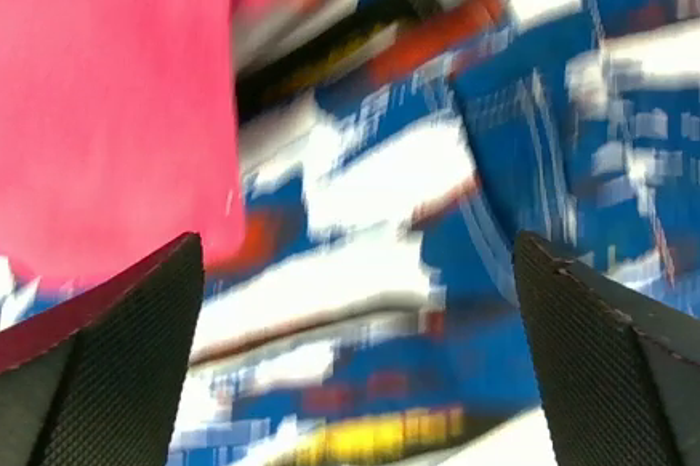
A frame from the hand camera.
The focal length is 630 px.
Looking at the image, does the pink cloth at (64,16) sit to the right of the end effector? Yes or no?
No.

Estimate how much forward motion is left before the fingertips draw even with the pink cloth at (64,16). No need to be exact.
Around 5 cm forward.

